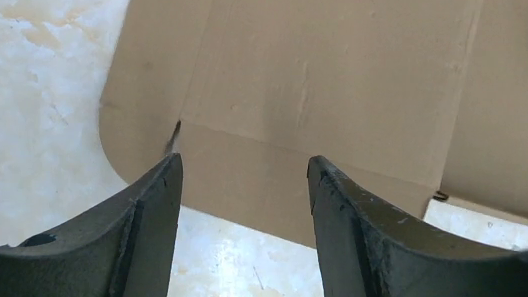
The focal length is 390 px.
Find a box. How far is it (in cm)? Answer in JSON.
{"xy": [305, 9], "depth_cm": 28.3}
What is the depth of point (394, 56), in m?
0.28
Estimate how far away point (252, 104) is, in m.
0.28
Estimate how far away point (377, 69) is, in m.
0.28
